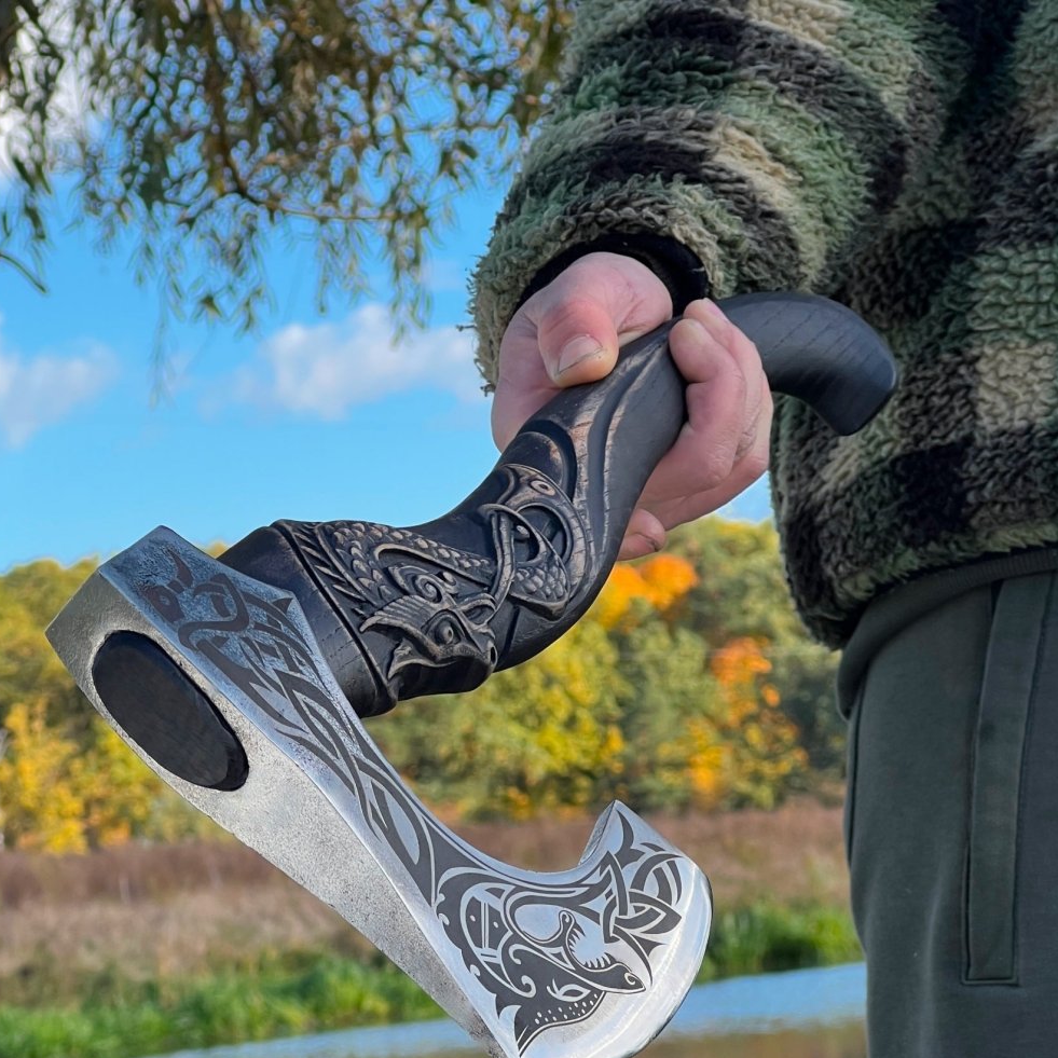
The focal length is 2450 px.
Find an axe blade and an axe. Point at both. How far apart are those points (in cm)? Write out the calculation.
Axe blade: at (374, 828), depth ≈ 66.9 cm
Axe: at (417, 629), depth ≈ 71.5 cm
Gap in the image plane ≈ 5.6 cm
Depth gap = 71.5 - 66.9 = 4.6 cm
Total distance = √(gap in the image plane² + depth gap²) = √(5.6² + 4.6²) = 7.2 cm
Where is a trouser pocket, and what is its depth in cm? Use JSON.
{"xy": [1001, 782], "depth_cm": 90.9}
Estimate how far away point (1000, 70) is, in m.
0.93
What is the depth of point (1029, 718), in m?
0.91
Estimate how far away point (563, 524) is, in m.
0.76
